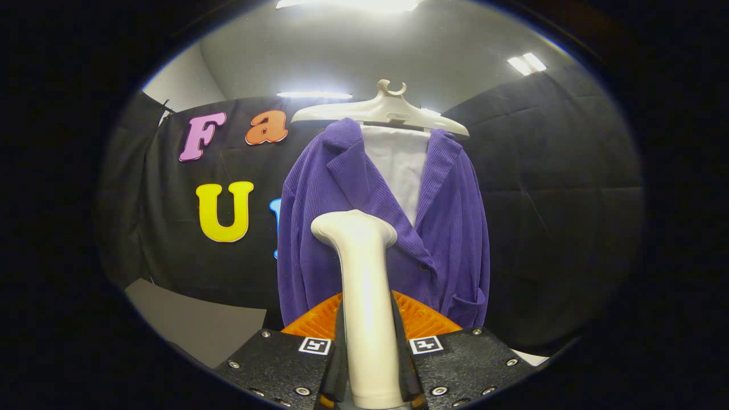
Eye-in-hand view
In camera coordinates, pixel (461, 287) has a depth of eleven inches.
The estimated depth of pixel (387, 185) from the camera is ten inches.
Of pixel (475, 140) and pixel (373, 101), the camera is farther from pixel (475, 140).
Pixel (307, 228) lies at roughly ten inches from the camera.
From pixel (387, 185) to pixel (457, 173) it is five inches.
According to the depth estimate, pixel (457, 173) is twelve inches from the camera.
